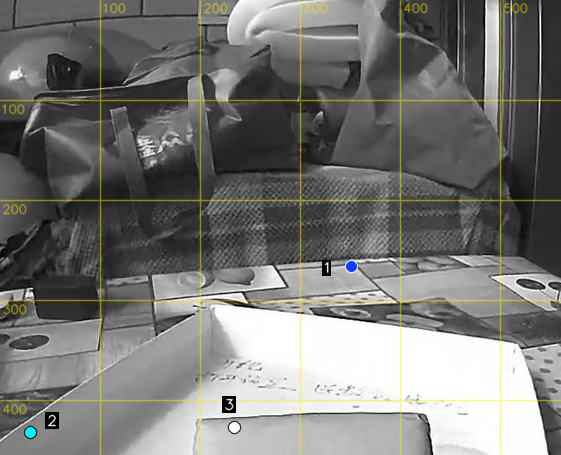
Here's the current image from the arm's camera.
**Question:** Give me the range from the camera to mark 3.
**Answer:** 9.9 cm

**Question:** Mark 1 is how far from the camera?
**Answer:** 69.0 cm

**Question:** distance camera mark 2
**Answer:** 23.6 cm

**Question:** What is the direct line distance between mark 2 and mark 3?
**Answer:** 19.2 cm

